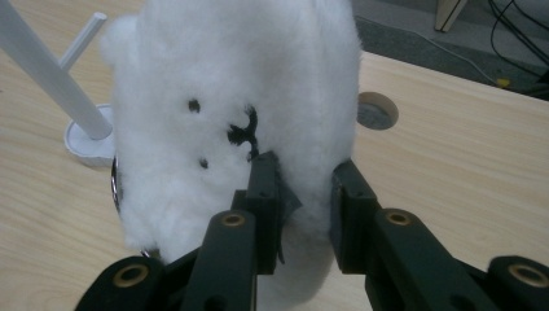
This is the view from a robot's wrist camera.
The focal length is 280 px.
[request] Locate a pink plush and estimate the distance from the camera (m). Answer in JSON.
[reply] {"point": null, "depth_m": null}
